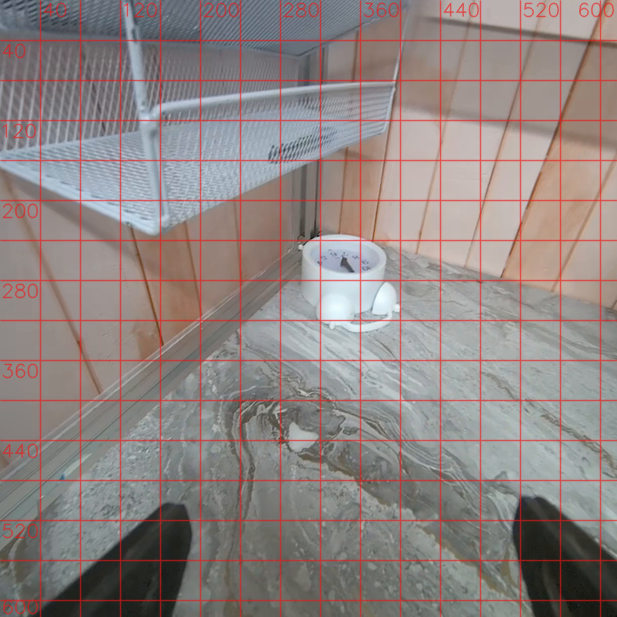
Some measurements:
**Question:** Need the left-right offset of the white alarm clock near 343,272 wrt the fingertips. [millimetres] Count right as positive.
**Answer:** -8

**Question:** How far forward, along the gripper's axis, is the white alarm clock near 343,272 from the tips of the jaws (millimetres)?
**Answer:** 245

